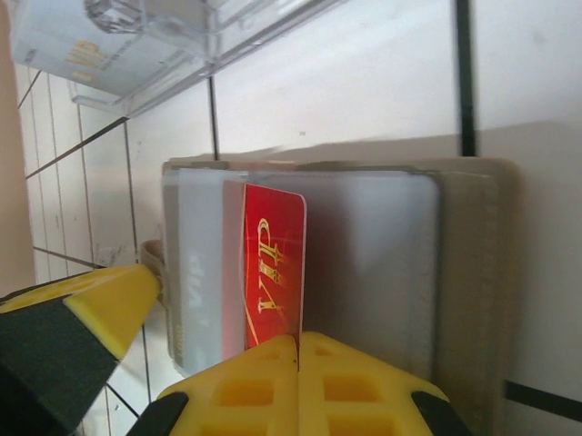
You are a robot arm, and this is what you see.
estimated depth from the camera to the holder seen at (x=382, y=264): 8.1cm.
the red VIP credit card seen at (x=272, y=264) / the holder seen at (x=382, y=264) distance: 3.2cm.
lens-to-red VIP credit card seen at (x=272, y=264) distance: 10.0cm.
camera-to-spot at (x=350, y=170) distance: 8.8cm.
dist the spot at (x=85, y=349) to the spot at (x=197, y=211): 7.3cm.
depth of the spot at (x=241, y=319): 11.9cm.
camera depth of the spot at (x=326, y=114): 10.4cm.
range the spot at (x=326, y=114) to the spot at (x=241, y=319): 7.0cm.
